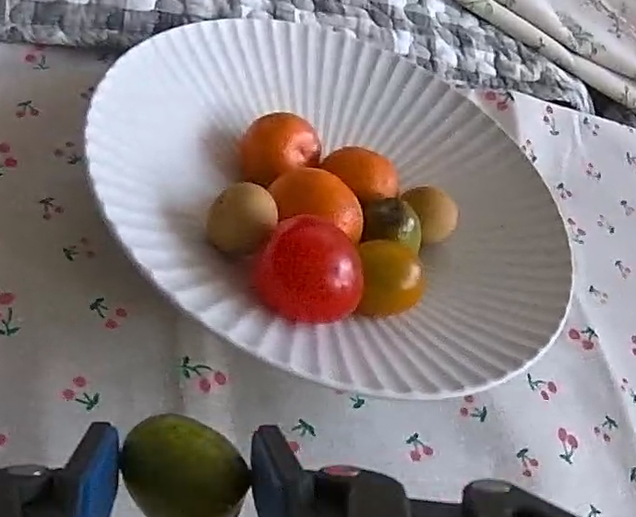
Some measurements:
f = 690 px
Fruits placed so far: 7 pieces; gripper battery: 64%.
From the camera, how far is the white ribbed plate at (x=500, y=175)? Round it. Say it as you would aloud. Thirty-three centimetres
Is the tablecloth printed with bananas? No, with cherries.
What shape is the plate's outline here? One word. Oval
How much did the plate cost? Can't tell from the photo.
Which is the more distant of the green fruit at (x=186, y=477) and the surface at (x=452, y=216)? The surface at (x=452, y=216)
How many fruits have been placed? 7 pieces.
